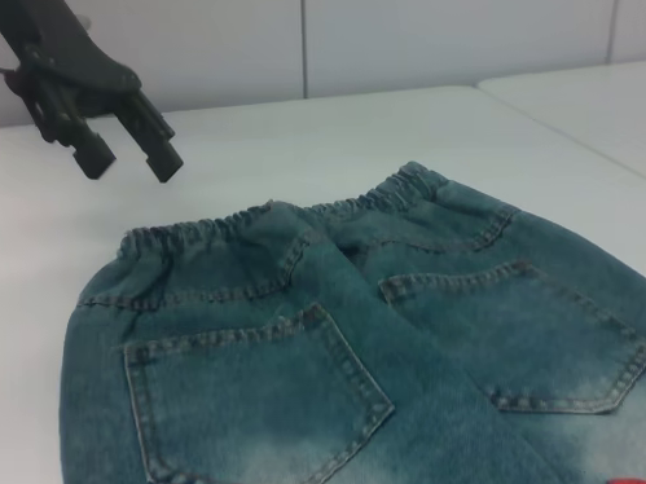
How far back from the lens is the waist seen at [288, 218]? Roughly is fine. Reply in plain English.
The camera is 0.52 meters from the waist seen at [288, 218].

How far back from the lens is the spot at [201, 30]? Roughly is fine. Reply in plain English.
The camera is 0.78 meters from the spot at [201, 30].

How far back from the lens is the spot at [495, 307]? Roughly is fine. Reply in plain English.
The camera is 0.46 meters from the spot at [495, 307].

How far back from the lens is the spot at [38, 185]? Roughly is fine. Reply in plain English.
The camera is 0.64 meters from the spot at [38, 185].

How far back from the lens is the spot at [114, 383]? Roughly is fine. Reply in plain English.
The camera is 0.40 meters from the spot at [114, 383].

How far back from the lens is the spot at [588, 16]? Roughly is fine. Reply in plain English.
The camera is 0.90 meters from the spot at [588, 16].

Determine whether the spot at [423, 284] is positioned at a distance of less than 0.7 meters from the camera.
yes

